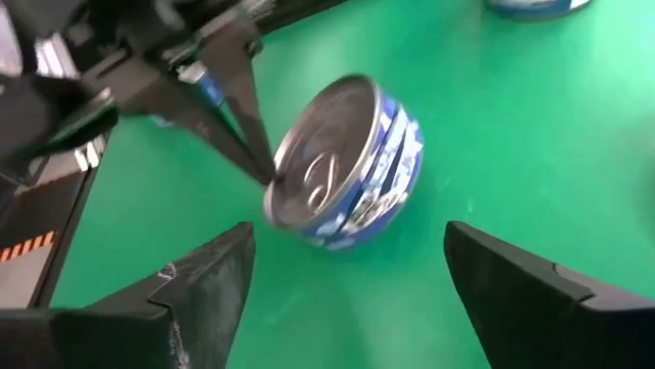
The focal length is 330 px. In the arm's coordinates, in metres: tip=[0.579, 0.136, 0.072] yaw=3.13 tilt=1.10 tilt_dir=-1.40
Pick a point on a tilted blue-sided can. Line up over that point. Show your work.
Tilted blue-sided can: at (348, 164)
Spot straight below the gripper: (392, 308)
Error right in the picture ≈ -0.004 m
Error up in the picture ≈ 0.045 m
Picture right, in the arm's axes = (cos(yaw), sin(yaw)) = (cos(3.13), sin(3.13)) = (-1.000, 0.012)
Picture up, in the arm's axes = (-sin(yaw), cos(yaw)) = (-0.012, -1.000)
Move = error right × picture right + error up × picture up = -0.004 × (-1.000, 0.012) + 0.045 × (-0.012, -1.000) = (0.003, -0.045) m
Goal = tip + move = (0.579, 0.136) + (0.003, -0.045) = (0.582, 0.091) m
Length of the move = √(0.003² + (-0.045)²) = 0.045 m
Lined up to begin with (within 0.02 m)? 0.045 ≥ 0.02, so no
